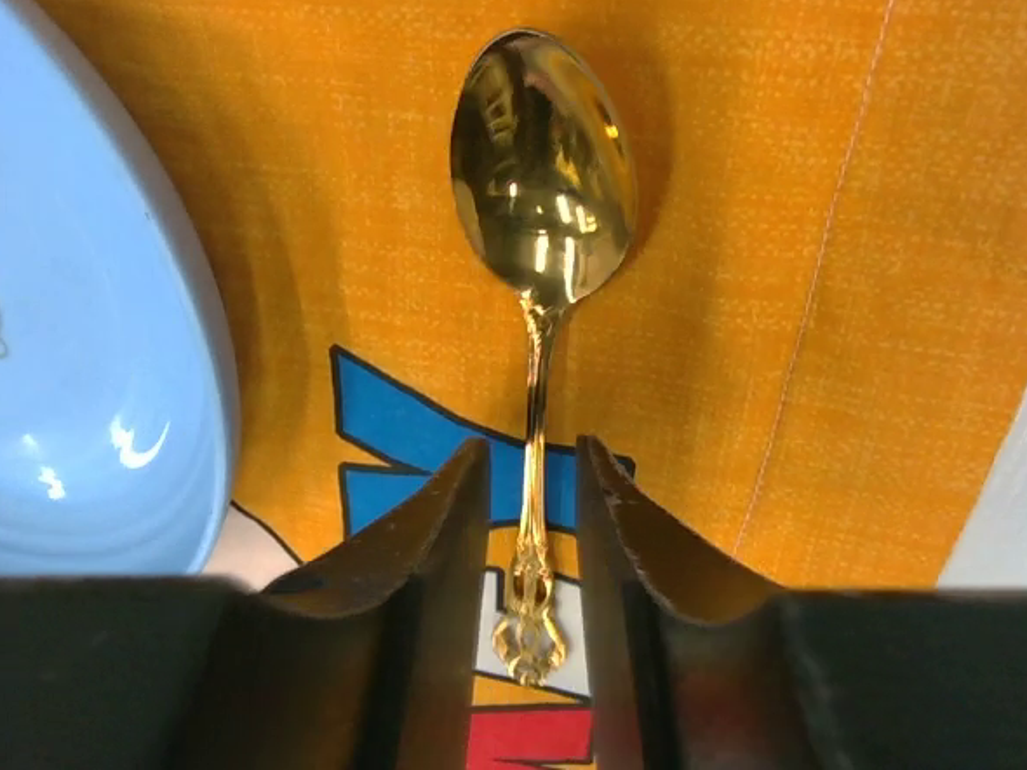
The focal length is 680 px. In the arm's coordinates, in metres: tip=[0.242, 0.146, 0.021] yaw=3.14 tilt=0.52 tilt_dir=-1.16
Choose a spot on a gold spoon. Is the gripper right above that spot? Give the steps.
Gold spoon: pixel (542, 164)
Going straight down, the gripper lands at: (534, 443)
Gap right in the image ~ 0.005 m
Gap up in the image ~ 0.062 m
Image right, in the arm's axes = (cos(yaw), sin(yaw)) = (cos(3.14), sin(3.14)) = (-1.000, 0.002)
Image up, in the arm's axes = (-sin(yaw), cos(yaw)) = (-0.002, -1.000)
Move = gap right * image right + gap up * image up = 0.005 * (-1.000, 0.002) + 0.062 * (-0.002, -1.000) = (-0.005, -0.062) m
Target = tip + move = (0.242, 0.146) + (-0.005, -0.062) = (0.237, 0.084) m
Length of the move = sqrt((-0.005)**2 + (-0.062)**2) = 0.062 m
Lined up (within 0.02 m)? 0.062 >= 0.02, so no
